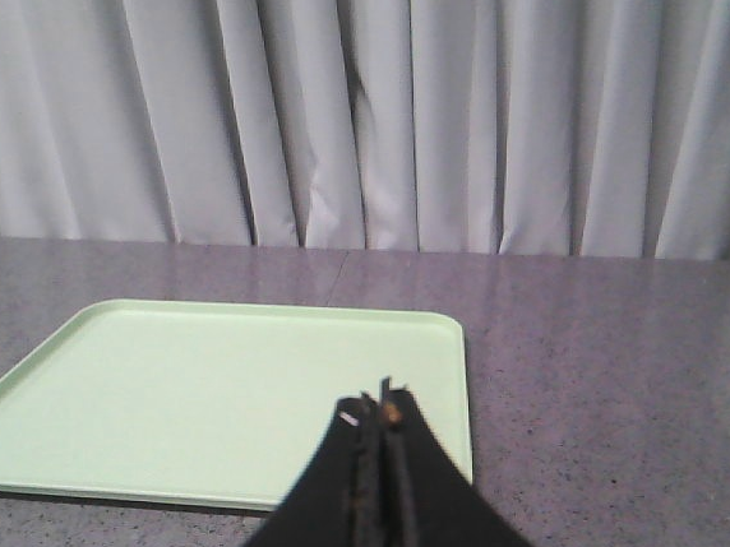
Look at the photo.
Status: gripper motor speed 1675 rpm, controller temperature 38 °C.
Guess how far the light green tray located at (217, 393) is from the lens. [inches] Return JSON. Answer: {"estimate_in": 20.0}
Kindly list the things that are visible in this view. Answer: A tray, a speckled surface, a curtain and a dark gripper are visible.
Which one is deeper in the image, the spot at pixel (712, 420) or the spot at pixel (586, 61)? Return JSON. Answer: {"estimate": "spot at pixel (586, 61)"}
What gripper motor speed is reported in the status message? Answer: 1675 rpm
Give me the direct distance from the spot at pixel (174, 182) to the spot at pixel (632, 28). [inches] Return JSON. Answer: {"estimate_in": 22.4}
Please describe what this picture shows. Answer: The picture shows an empty, pale green tray resting on a speckled, purplish-grey surface in front of a pleated light grey curtain, with a dark, blurred gripper at the bottom edge.
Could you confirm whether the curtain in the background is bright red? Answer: No, the curtain is light grey rather than bright red.
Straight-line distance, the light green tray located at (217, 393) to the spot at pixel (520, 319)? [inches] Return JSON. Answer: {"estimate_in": 12.1}
